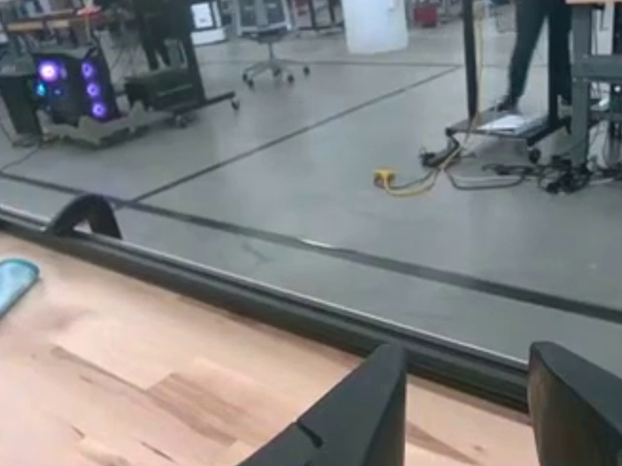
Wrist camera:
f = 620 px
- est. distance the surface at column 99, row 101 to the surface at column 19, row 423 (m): 4.3
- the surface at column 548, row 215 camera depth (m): 2.5
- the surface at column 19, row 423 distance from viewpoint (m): 0.4
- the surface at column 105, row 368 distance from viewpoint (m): 0.5
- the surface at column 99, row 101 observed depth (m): 4.4
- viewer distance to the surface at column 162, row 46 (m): 4.7
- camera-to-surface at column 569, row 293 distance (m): 1.9
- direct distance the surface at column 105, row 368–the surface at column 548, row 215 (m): 2.3
